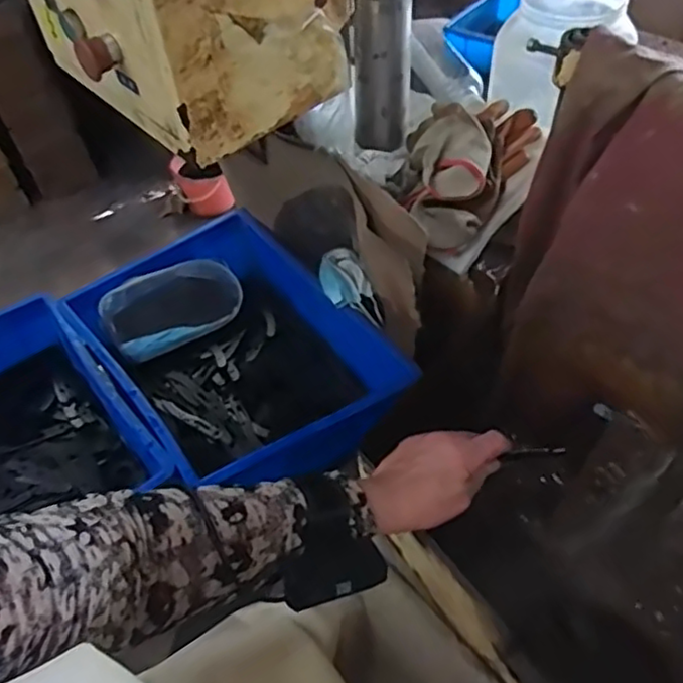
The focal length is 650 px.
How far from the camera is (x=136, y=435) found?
739 millimetres

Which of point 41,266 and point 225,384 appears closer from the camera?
point 225,384

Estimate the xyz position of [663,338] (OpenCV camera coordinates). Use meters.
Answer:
(0.265, -0.002, 0.540)

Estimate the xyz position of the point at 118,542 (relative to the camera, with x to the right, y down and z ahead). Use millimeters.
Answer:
(-129, 116, 378)

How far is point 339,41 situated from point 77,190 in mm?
1817

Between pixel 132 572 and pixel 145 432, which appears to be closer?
pixel 132 572

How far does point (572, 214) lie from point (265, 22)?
0.32 meters

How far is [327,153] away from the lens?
2.417ft

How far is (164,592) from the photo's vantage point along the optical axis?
0.41 m

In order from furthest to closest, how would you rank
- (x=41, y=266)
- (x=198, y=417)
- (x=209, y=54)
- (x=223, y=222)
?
1. (x=41, y=266)
2. (x=223, y=222)
3. (x=198, y=417)
4. (x=209, y=54)

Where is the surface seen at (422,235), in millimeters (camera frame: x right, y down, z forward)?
(83, -109, 670)

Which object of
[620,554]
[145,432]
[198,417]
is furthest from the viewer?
[198,417]

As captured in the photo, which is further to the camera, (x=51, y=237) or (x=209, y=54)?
(x=51, y=237)

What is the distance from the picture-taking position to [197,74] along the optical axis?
1.815ft

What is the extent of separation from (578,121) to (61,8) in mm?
498

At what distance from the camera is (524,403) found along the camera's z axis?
2.484 ft

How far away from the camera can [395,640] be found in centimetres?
65.6

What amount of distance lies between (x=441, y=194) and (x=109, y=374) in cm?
44.4

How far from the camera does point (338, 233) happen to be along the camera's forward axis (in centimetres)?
82.6

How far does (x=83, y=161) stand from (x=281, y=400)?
1.65 metres

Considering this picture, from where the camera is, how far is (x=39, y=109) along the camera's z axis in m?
2.04

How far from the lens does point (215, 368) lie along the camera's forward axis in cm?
92.5

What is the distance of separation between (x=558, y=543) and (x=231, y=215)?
24.87 inches
